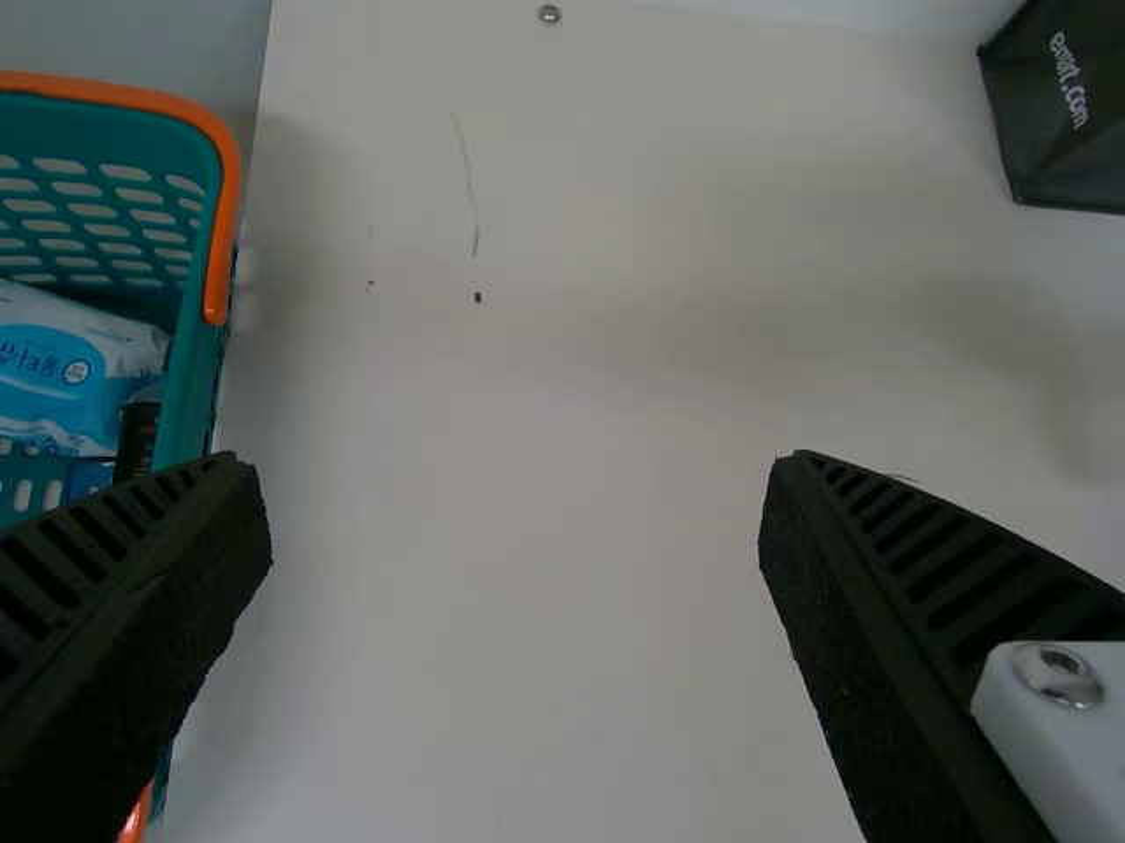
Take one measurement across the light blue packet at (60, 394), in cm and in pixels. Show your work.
True size ≈ 9.6 cm
Edge pixels: (44, 449), (87, 306)
Size in pixels = sqrt((87 - 44)^2 + (449 - 306)^2) = 149 px
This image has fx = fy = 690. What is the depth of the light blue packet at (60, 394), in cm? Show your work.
Depth = focal length * true size / size in pixels = 690 * 9.6 / 149 = 44.5 cm
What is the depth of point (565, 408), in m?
0.366
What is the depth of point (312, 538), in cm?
32.8
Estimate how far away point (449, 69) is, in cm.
42.2
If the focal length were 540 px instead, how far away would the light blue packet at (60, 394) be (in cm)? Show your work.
Depth = focal length * true size / size in pixels = 540 * 9.6 / 149 = 34.8 cm
